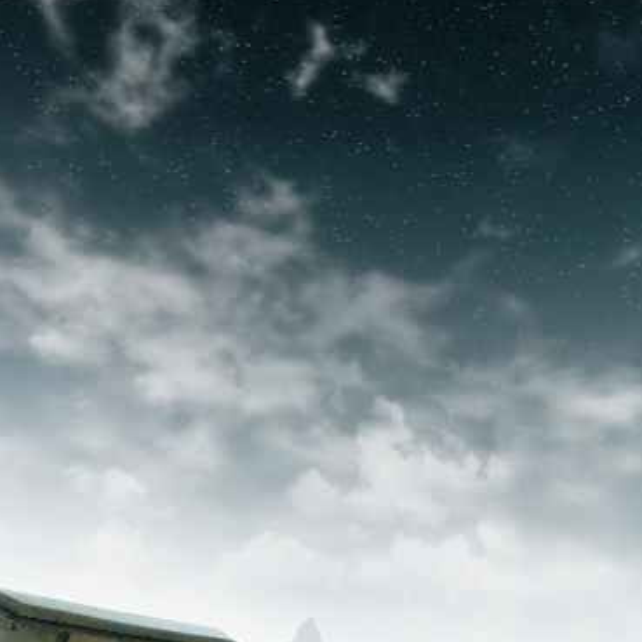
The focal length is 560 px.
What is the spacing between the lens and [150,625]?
5.99 m

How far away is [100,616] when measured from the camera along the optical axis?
566 cm

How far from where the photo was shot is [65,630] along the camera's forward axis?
5.36m

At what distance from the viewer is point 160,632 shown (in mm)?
5951

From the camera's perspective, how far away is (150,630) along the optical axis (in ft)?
19.3

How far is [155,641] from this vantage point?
595 centimetres

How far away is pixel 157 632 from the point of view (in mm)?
5932

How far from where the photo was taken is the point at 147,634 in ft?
19.3

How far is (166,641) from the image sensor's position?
19.7 feet
